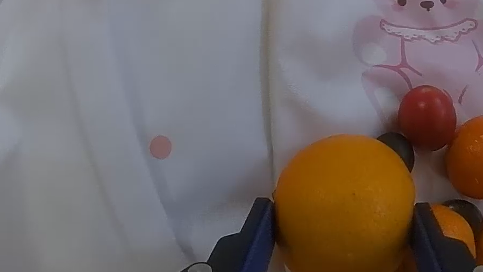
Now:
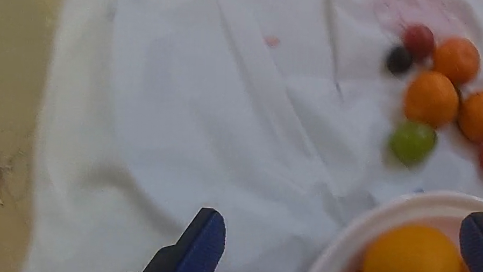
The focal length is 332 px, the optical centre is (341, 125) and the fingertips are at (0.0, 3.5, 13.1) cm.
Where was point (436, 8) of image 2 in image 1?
[465, 37]
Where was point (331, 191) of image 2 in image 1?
out of view
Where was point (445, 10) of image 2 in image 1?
[479, 41]
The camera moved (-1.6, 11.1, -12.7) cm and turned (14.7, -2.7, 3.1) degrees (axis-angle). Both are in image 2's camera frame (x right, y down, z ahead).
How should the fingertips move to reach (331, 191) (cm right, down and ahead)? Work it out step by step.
Match in image 1: out of view, so can't triangulate
Depth by eye ≈ 20.8 cm
Right of the camera = (x − centre x) × depth / focal length = (331 − 341) × 20.8 / 332 = -0.6 cm
Down from the camera = (y − centre y) × depth / focal length = (191 − 125) × 20.8 / 332 = 4.1 cm
From the fingertips = (right, down, depth) − fingertips = (-0.6, 4.1, 20.8) − (0.0, 3.5, 13.1) = (-0.6, 0.6, 7.7) cm
Between the fingers? no
